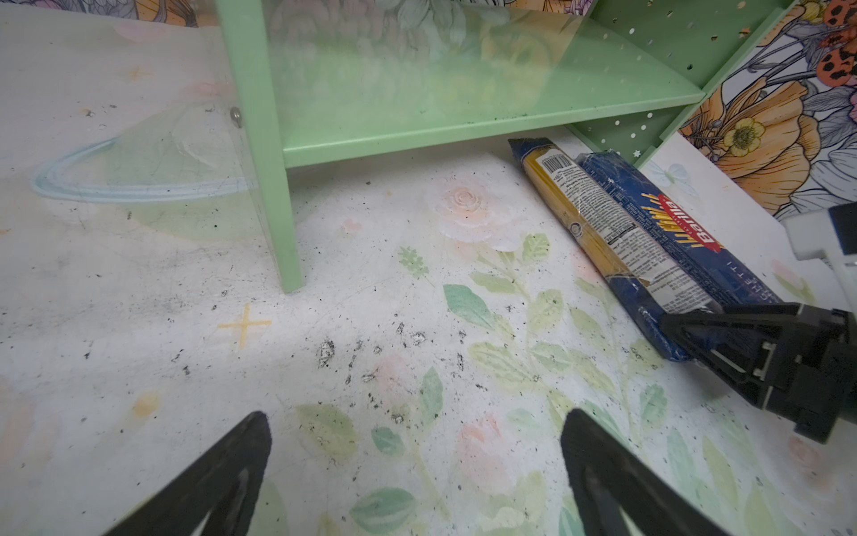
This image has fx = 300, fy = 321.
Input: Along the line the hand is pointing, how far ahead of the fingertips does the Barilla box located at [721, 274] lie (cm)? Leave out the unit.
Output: 21.0
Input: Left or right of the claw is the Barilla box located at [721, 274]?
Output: right
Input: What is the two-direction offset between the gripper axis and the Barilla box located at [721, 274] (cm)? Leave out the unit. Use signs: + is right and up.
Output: [32.3, -6.8]
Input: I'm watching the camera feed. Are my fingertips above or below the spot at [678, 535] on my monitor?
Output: above
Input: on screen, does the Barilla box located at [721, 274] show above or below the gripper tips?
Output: above
